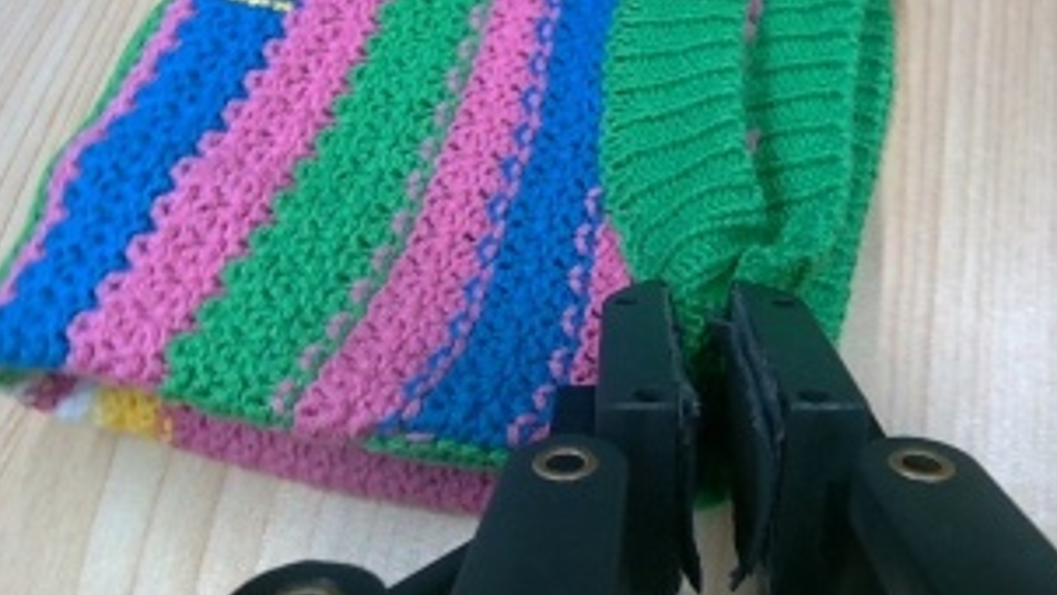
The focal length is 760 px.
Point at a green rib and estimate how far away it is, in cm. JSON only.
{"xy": [722, 204], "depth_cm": 10.2}
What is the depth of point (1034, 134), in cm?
12.4
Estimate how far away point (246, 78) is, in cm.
12.2
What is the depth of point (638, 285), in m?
0.099
